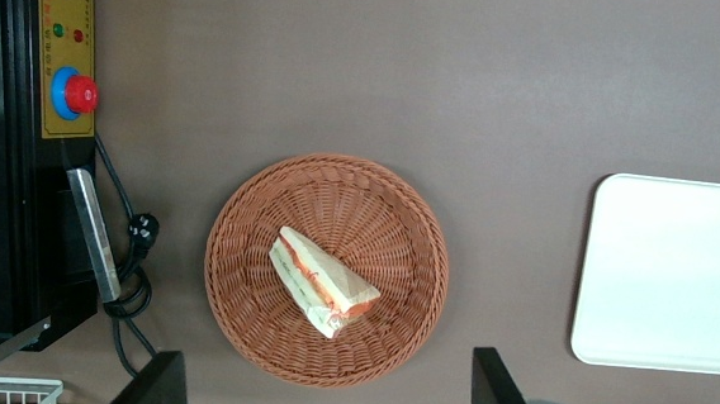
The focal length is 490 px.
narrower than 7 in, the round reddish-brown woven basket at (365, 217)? no
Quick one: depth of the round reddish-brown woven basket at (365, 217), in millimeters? 623 mm
